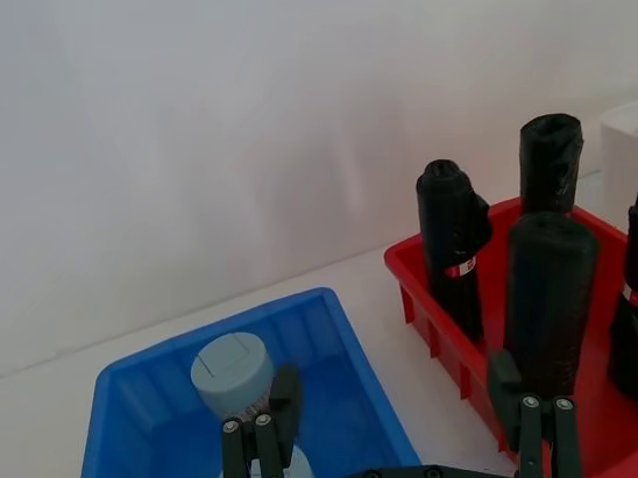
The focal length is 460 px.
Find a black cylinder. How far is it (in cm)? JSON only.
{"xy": [552, 248], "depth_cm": 21.9}
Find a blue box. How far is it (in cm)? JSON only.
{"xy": [154, 434], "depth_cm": 34.7}
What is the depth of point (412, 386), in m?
0.362
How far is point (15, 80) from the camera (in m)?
0.329
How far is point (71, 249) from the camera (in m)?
0.400
